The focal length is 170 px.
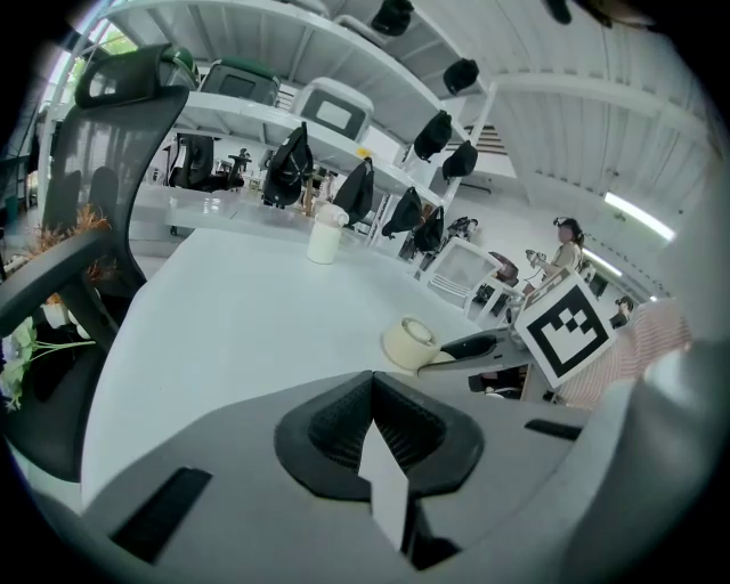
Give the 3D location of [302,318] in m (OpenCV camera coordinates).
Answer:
(-0.085, 0.038, 0.214)

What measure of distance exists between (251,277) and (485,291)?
4205mm

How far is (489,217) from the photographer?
3.49 meters

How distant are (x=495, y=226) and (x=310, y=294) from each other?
4.68 metres

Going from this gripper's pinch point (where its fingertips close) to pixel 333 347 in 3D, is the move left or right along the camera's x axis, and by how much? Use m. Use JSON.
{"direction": "left", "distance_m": 0.048}

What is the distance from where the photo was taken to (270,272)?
0.28 m

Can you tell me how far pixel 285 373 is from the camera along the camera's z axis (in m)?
0.14

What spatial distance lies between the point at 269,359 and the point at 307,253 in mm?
300

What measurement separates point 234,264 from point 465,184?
16.849 ft

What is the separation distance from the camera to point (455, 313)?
0.46 meters

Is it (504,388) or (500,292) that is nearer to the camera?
(504,388)

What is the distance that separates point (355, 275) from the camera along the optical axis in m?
0.42

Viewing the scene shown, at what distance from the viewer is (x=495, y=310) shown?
3291mm

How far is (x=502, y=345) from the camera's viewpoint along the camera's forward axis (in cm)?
15.0

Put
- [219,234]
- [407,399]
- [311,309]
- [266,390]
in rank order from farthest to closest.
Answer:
[219,234] > [311,309] > [266,390] > [407,399]

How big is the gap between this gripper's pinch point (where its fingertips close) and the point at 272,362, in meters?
0.11

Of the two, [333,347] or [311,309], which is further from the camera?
[311,309]

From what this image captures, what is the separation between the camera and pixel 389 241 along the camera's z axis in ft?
4.42

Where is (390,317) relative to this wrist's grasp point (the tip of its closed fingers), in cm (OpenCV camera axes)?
(3.2, -0.4, 19.4)

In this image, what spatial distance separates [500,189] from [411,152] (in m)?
3.74

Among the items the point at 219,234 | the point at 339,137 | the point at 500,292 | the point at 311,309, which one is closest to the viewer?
the point at 311,309

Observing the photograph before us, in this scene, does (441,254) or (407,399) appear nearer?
(407,399)

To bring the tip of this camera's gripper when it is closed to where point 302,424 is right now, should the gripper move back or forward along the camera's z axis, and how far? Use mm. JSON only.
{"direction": "back", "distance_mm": 59}

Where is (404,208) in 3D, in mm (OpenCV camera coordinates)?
(152, -348, 683)

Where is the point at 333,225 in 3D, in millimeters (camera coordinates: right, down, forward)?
(-76, -142, 360)

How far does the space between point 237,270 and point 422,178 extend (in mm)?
1426

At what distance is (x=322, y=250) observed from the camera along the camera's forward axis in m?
0.38
